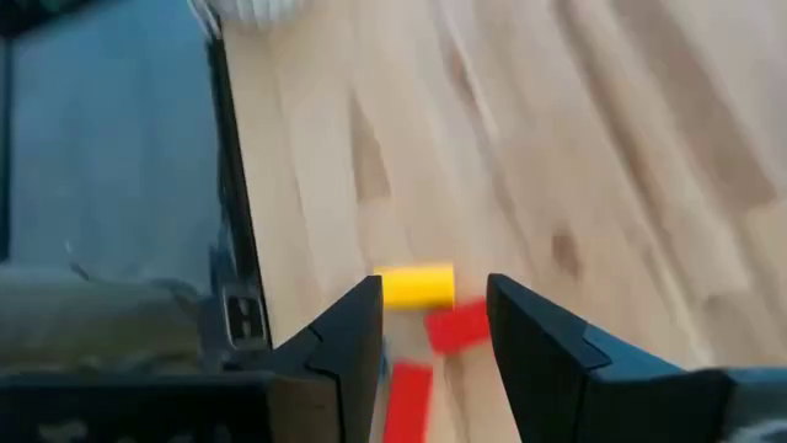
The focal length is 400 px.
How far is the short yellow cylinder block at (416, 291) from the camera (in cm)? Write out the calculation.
Physical size: about 3.2 cm
Opposite edges: (415, 265), (417, 308)
Size in the image = sqrt((417 - 415)^2 + (308 - 265)^2) = 43 px
Depth = focal length * physical size / size in the image = 400 * 3.2 / 43 = 29.8 cm
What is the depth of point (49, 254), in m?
0.42
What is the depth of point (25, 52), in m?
0.50
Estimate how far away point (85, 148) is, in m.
0.44
